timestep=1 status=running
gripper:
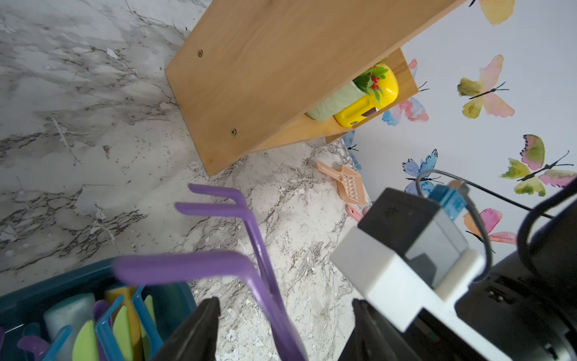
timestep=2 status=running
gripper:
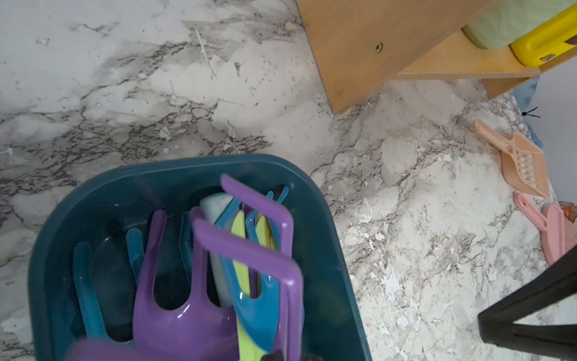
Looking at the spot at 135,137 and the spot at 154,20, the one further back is the spot at 154,20.
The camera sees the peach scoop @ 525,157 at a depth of 50.0 centimetres.
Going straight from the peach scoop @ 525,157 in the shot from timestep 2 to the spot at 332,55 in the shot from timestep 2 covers 39.2 centimetres.
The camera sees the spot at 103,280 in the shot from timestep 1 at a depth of 16.1 centimetres.
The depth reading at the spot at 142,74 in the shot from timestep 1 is 28.0 centimetres.
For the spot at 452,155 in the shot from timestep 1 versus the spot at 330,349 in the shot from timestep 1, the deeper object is the spot at 452,155 in the shot from timestep 1.
